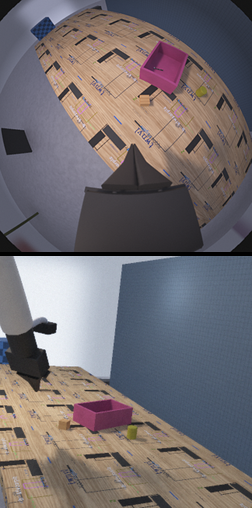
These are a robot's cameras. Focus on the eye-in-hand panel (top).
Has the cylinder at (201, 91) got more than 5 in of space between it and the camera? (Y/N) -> Y.
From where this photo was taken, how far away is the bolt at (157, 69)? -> 10.0 in.
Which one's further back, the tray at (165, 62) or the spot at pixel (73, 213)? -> The spot at pixel (73, 213).
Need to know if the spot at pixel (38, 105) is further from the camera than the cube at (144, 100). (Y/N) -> Y.
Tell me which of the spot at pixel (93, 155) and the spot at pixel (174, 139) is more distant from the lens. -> The spot at pixel (93, 155).
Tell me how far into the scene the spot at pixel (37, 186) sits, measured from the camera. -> 44.2 in.
